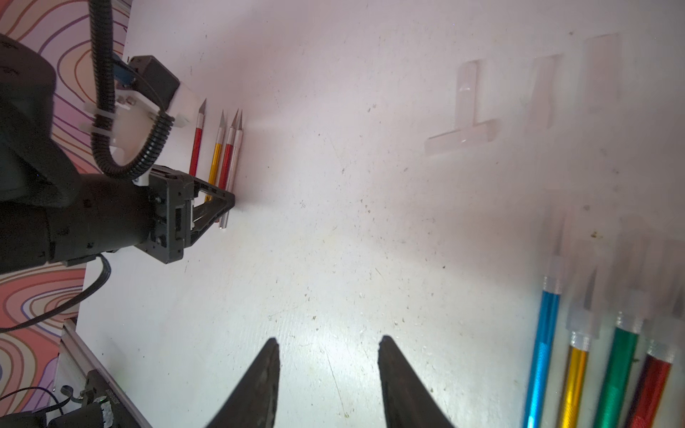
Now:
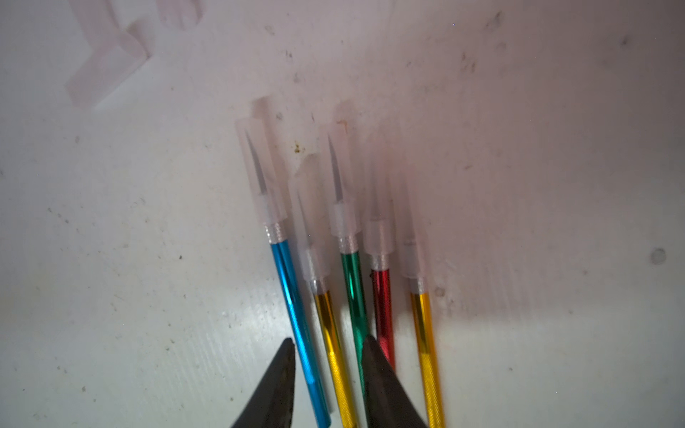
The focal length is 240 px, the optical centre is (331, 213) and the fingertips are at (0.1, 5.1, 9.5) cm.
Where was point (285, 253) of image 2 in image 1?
[555, 303]
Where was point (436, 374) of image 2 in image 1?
out of view
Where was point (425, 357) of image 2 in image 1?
out of view
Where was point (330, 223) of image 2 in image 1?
[615, 300]
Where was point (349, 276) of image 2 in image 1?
[618, 349]
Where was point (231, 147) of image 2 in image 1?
[532, 214]
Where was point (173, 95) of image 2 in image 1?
[497, 167]
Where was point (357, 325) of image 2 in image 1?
[611, 393]
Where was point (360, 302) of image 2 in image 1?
[622, 377]
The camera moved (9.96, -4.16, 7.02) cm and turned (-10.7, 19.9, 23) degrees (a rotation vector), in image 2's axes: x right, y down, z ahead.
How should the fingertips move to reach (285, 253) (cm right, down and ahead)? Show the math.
In image 1: (555, 303)
Lens distortion: small
With the camera's turn undone = (555, 303) rotated by (10.7, -19.9, -23) degrees = (437, 184)
Disparity in x = 437 - 285 = 152 px
Pixels from centre = 437 - 331 = 106 px
Depth = (focal length × move right - pixels from centre × move ahead) / disparity = (240 × 9.96 - 106 × 7.02) / 152 = (2390.4 - 744.12) / 152 = 1646.28 / 152 = 10.8 cm
Right of the camera = (x - centre x) × depth / focal length = (285 - 331) × 10.8 / 240 = -2.1 cm
Down from the camera = (y - centre y) × depth / focal length = (253 - 213) × 10.8 / 240 = 1.8 cm
Offset = (right, down, depth) - fingertips = (-2.1, 1.8, 10.8) - (0.1, 5.1, 9.5) = (-2.2, -3.3, 1.3) cm
Between the fingers? no
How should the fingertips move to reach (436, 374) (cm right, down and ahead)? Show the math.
In image 1: out of view, so can't triangulate
Depth by eye ≈ 10.8 cm
Right of the camera ≈ 4.8 cm
Down from the camera ≈ 6.8 cm
Offset = (right, down, depth) - fingertips = (4.8, 6.8, 10.8) - (0.1, 5.1, 9.5) = (4.7, 1.7, 1.3) cm
Between the fingers? no
